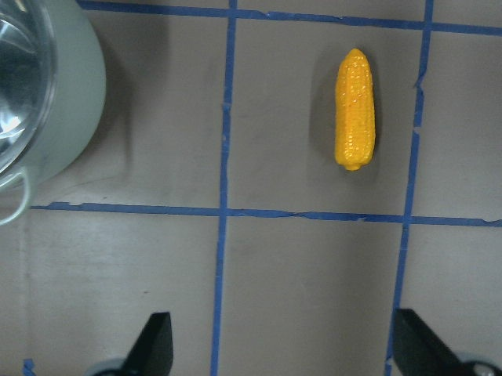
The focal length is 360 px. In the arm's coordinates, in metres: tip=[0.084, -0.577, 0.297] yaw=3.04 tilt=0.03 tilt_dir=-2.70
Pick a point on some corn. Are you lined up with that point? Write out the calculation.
Corn: pixel (354, 141)
Where the gripper would land: (256, 216)
Offset right in the image ≈ 0.110 m
Offset up in the image ≈ 0.090 m
Image right, in the arm's axes = (cos(yaw), sin(yaw)) = (cos(3.04), sin(3.04)) = (-0.995, 0.101)
Image up, in the arm's axes = (-sin(yaw), cos(yaw)) = (-0.101, -0.995)
Move = offset right · image right + offset up · image up = 0.110 · (-0.995, 0.101) + 0.090 · (-0.101, -0.995) = (-0.119, -0.078) m
New position = tip + move = (0.084, -0.577) + (-0.119, -0.078) = (-0.035, -0.655) m
Distance to move = √((-0.119)² + (-0.078)²) = 0.142 m
Lined up (within 0.02 m)? 0.142 ≥ 0.02, so no
